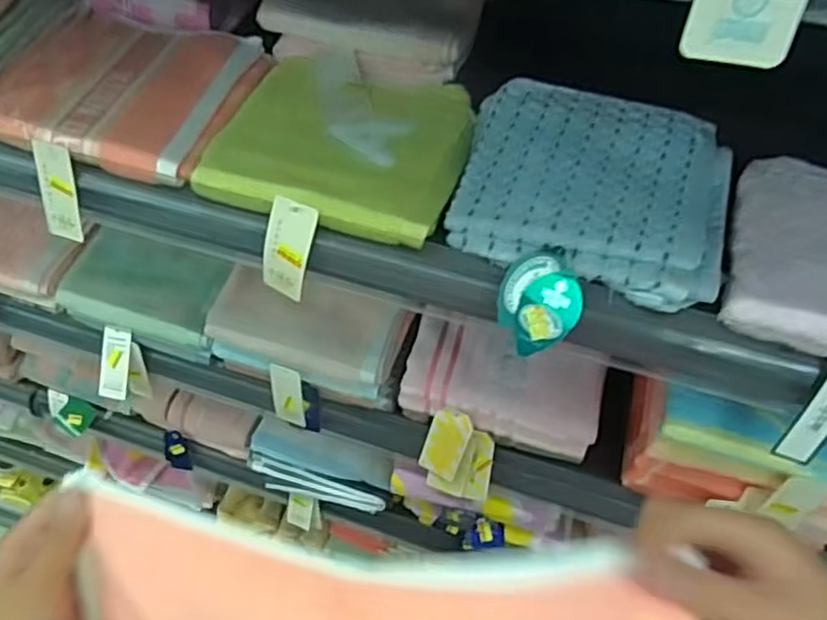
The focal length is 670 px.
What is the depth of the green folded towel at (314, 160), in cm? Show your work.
Opposite edges: (229, 119), (459, 180)
Real size: about 18.8 cm
Size in the image = sqrt((459 - 229)^2 + (180 - 119)^2) = 238 px
Distance from the camera = focal length * real size / size in the image = 670 * 18.8 / 238 = 52.9 cm
